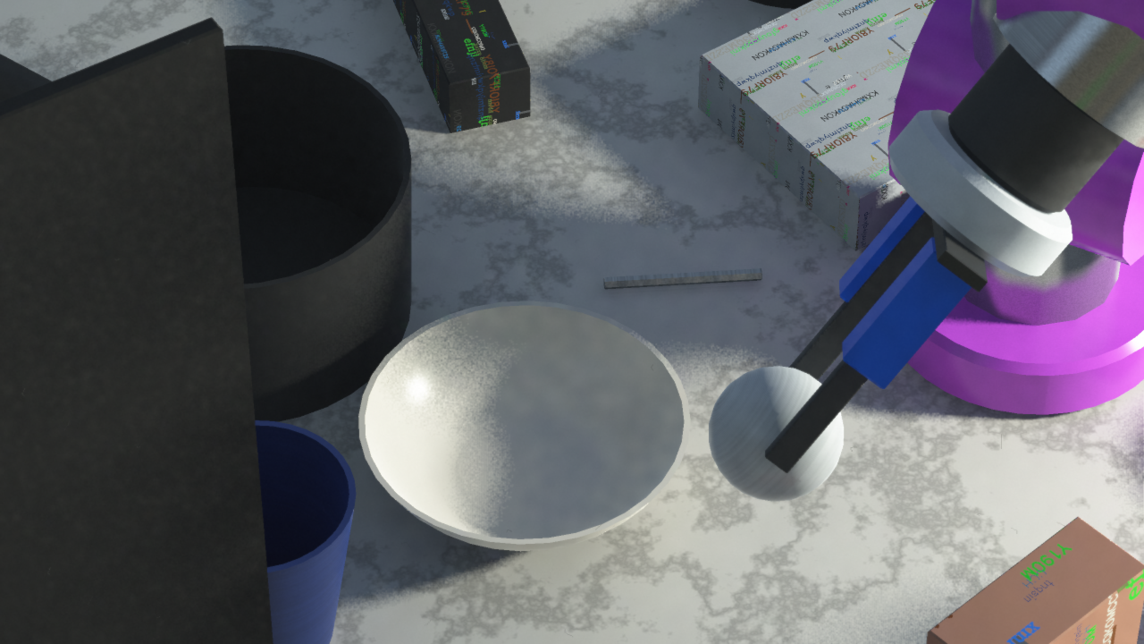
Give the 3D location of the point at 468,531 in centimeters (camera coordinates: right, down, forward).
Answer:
(-4.8, 9.7, 180.6)

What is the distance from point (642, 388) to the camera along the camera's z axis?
1852 millimetres

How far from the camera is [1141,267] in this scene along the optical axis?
6.215ft

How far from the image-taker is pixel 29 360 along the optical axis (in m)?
1.402

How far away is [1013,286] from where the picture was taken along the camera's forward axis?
1.853 metres

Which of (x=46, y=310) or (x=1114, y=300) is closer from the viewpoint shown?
(x=46, y=310)

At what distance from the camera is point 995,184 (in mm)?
1513

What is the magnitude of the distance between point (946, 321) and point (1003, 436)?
0.061 m

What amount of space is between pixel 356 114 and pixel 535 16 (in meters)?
0.193

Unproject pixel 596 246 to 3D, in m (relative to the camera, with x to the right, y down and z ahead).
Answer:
(0.012, -0.038, 1.954)

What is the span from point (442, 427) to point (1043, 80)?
0.453 meters

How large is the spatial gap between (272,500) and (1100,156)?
0.449 m

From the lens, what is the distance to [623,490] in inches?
71.91

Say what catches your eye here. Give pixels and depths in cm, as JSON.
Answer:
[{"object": "bowl", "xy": [524, 424], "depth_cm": 186.3}]

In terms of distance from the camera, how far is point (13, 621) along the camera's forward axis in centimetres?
148.8

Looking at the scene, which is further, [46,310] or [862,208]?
[862,208]

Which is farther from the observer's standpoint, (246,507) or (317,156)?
(317,156)

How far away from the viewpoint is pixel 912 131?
5.022 ft
